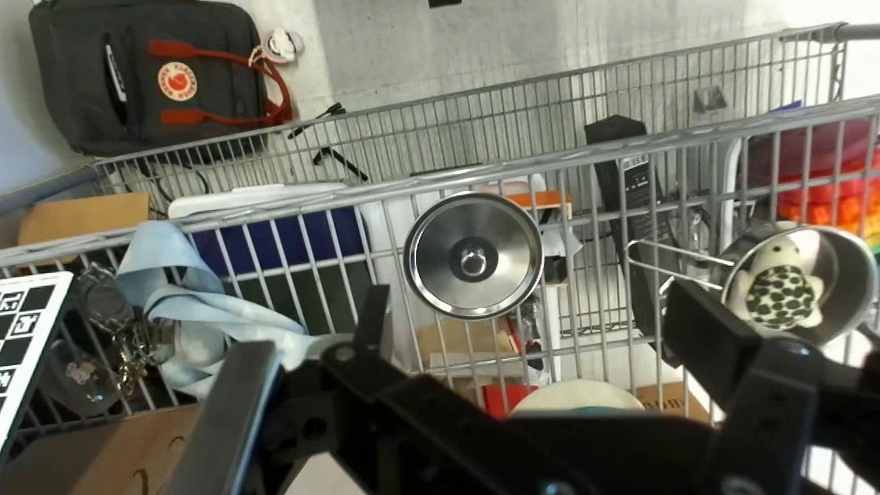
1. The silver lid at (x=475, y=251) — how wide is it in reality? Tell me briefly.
The silver lid at (x=475, y=251) has a width of 9.4 cm.
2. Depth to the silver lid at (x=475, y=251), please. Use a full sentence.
In camera coordinates, the silver lid at (x=475, y=251) has a depth of 34.9 cm.
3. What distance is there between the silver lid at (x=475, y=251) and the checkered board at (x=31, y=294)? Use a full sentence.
As the crow flies, the silver lid at (x=475, y=251) to the checkered board at (x=31, y=294) is 32.5 cm.
